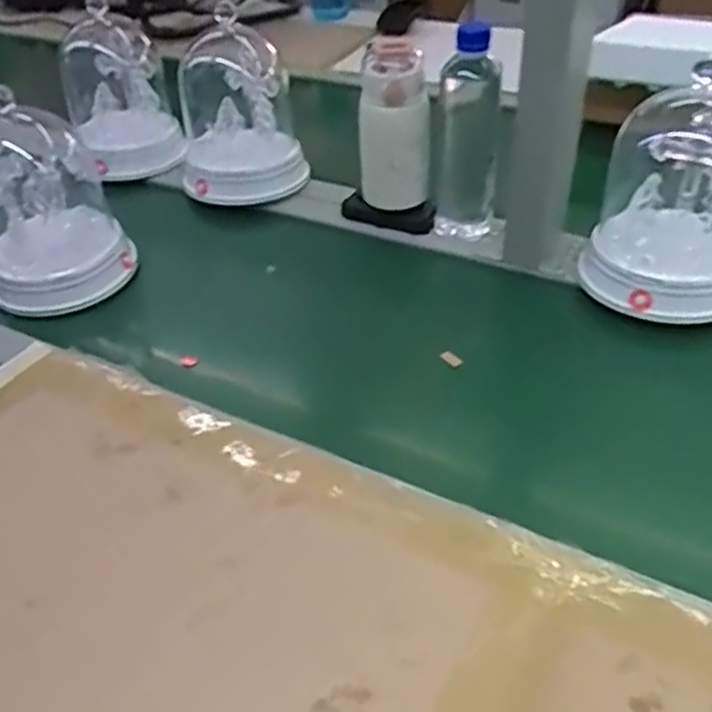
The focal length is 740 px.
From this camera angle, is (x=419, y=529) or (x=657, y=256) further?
(x=657, y=256)

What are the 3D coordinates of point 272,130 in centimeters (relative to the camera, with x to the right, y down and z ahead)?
(-10.0, -27.0, 87.8)

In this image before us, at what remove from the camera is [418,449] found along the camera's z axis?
1123 mm

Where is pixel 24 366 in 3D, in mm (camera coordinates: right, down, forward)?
(-303, 10, 669)

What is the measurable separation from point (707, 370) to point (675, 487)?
0.634ft

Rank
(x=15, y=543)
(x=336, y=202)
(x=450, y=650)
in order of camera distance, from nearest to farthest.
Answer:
(x=450, y=650) → (x=15, y=543) → (x=336, y=202)

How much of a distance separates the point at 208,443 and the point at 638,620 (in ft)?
1.09

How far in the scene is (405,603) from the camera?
471 millimetres

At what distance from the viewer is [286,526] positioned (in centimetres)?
53.2

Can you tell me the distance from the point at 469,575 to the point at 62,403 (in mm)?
369

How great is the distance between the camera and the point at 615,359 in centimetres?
82.5

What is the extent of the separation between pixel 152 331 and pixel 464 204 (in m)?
0.39

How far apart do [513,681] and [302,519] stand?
0.18m

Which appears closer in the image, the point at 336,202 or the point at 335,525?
the point at 335,525

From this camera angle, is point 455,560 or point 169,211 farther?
point 169,211

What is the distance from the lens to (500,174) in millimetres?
759

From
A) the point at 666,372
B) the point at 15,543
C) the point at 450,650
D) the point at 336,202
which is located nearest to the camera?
the point at 450,650

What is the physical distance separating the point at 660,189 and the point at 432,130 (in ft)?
0.75

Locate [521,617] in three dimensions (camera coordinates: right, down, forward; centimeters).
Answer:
(10.2, 16.2, 46.1)

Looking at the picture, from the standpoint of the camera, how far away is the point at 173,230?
0.88 meters

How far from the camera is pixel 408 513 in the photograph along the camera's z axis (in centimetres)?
51.1

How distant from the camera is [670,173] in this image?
27.37 inches

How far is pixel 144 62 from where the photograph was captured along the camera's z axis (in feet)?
2.95
